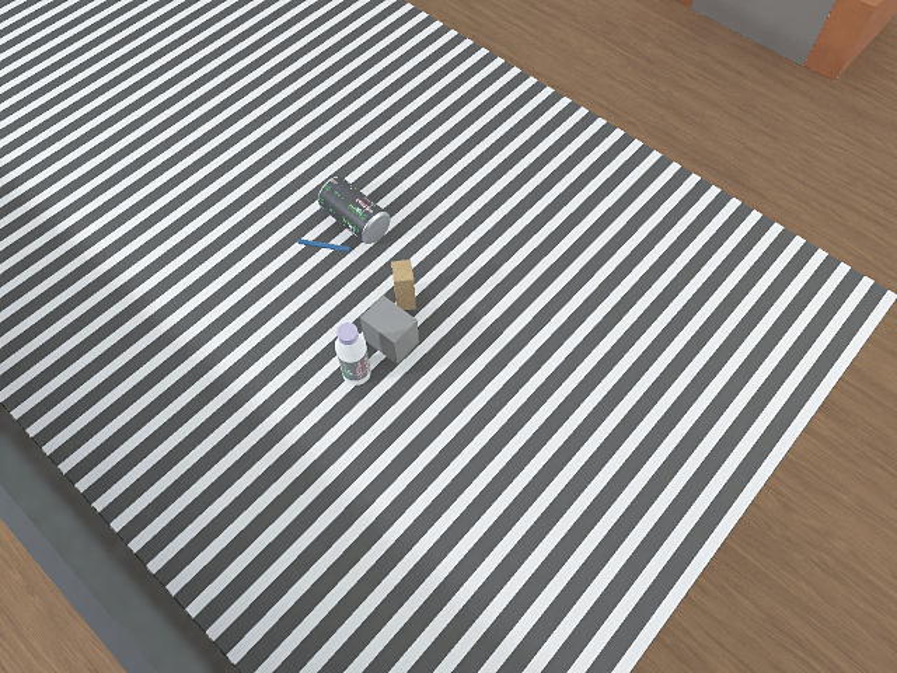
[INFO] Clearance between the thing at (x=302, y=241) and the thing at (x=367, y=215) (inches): 0.8
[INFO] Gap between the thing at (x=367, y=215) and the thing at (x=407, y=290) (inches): 3.9
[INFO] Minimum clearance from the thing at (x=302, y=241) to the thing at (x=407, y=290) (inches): 4.6
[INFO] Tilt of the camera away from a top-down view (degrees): 30
